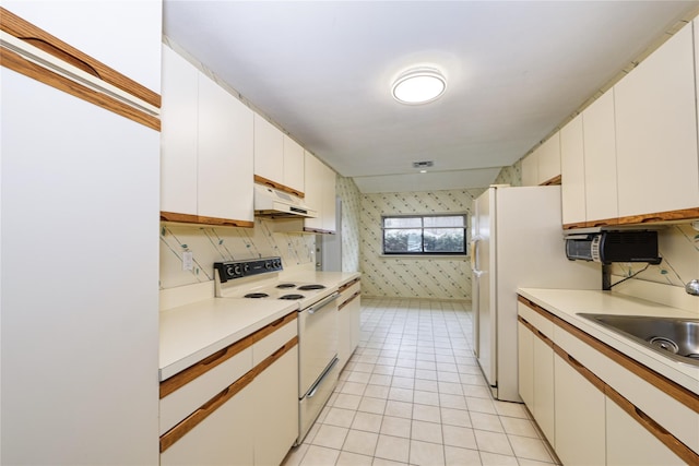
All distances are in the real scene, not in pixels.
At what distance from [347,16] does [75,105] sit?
128 centimetres

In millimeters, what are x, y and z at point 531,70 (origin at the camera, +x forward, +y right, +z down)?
(1817, 1214, -1086)

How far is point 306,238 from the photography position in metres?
3.29

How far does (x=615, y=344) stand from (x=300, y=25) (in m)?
2.04

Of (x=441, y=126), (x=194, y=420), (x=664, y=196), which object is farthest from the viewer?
(x=441, y=126)

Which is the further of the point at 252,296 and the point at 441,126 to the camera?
the point at 441,126

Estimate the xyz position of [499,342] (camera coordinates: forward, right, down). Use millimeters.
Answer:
(2182, 1203, 875)

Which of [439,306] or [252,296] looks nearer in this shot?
[252,296]

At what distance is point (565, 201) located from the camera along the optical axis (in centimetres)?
196

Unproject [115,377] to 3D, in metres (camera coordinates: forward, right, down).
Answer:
(0.69, -0.59, 0.37)

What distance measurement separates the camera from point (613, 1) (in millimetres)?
1295

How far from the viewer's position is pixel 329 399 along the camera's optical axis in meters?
2.15

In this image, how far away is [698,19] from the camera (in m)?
0.95

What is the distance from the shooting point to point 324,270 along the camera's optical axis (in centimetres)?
441

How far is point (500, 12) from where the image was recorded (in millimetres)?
1360

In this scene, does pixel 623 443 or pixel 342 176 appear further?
pixel 342 176

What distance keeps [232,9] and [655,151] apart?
2.04 meters

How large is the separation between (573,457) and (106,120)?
2.28 m

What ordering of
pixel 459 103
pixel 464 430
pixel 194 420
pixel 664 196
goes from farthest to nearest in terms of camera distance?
pixel 459 103
pixel 464 430
pixel 664 196
pixel 194 420

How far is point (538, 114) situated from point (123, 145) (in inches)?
117

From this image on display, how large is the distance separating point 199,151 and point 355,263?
4.37m

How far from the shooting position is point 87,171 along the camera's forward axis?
634mm

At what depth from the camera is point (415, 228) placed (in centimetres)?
585
